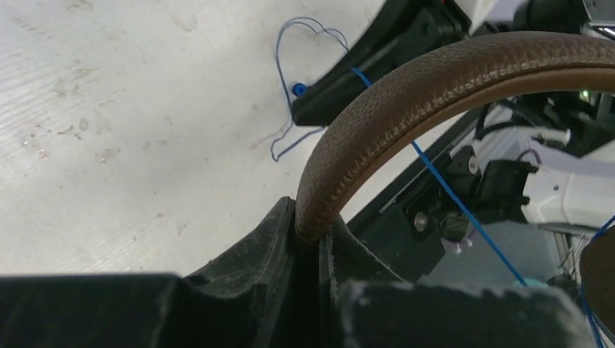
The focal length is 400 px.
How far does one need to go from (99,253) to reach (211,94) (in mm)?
186

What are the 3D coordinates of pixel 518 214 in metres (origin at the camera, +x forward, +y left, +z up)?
(0.509, -0.280, -0.054)

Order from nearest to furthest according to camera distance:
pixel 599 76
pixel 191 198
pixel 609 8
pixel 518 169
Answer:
pixel 599 76
pixel 609 8
pixel 191 198
pixel 518 169

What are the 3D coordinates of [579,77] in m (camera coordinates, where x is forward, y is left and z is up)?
(0.089, -0.065, 0.023)

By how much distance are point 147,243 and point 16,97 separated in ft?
0.542

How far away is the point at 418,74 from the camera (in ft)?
0.316

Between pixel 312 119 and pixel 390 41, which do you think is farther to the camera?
pixel 312 119

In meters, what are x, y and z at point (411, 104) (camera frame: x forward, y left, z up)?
(0.092, -0.025, 0.017)

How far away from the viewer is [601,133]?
299 millimetres

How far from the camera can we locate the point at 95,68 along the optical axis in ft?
1.162

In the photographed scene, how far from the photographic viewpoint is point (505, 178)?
0.532 metres

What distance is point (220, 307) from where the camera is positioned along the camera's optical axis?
0.143ft

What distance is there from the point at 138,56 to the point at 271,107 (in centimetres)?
15.0

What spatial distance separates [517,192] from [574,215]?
70 mm

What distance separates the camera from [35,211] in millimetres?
335

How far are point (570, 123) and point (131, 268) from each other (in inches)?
15.93

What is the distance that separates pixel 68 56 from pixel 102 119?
0.193ft

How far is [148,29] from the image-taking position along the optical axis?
0.377 m

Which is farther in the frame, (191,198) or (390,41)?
(191,198)

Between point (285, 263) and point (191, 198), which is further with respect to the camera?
point (191, 198)

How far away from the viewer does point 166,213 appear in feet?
1.297

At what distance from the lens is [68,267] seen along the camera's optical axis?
0.350m

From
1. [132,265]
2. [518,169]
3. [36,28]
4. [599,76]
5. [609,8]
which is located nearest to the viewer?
[599,76]
